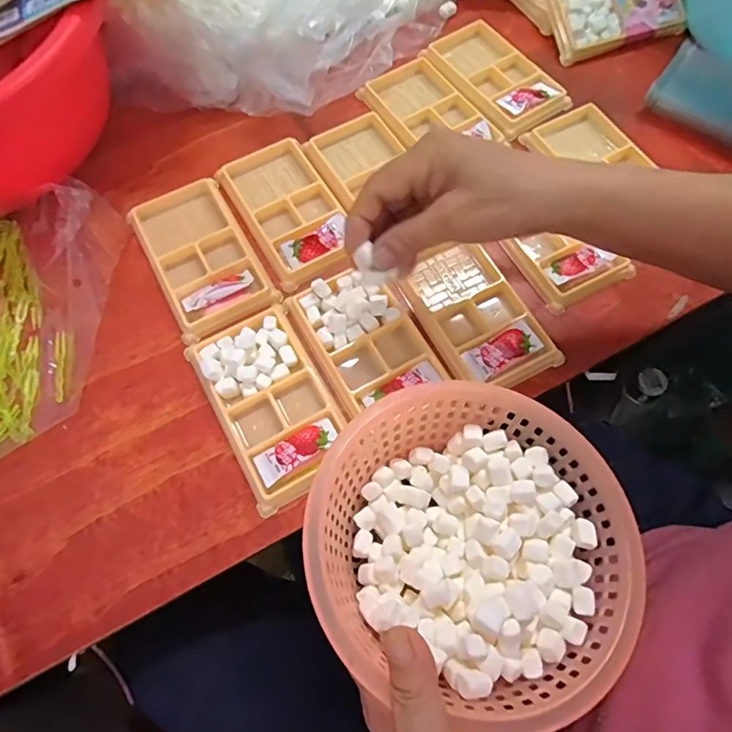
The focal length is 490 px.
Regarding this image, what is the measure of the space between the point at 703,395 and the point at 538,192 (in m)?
0.990

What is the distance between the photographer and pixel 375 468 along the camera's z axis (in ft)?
1.024

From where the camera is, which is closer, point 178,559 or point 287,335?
point 178,559

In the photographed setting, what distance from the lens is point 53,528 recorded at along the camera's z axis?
0.320 metres

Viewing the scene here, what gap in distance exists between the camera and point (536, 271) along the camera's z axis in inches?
15.16

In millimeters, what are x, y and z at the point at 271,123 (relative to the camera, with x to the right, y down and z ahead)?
(-87, -221, 447)

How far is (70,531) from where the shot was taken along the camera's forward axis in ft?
1.050

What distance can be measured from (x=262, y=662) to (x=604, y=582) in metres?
0.283

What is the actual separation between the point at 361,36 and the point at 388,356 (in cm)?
34.3

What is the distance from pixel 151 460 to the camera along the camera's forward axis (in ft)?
1.112

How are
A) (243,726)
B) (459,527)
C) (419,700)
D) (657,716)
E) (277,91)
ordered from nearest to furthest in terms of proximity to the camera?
(419,700) → (657,716) → (459,527) → (243,726) → (277,91)

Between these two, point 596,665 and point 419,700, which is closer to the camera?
point 419,700

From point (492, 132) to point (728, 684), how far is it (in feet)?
1.356

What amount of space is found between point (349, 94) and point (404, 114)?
0.055 meters

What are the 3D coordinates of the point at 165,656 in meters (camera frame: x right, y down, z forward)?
(-0.149, 0.215, 0.363)

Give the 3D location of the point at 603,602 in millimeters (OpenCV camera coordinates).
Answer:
(123, 123, 255)

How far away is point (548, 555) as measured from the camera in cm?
27.5

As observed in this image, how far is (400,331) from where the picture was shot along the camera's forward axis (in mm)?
369

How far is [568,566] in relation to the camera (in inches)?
10.39

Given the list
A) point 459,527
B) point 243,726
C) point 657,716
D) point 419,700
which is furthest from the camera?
point 243,726

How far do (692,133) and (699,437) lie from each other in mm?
746

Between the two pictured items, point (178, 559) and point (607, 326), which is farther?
point (607, 326)

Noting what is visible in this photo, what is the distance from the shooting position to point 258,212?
16.01 inches
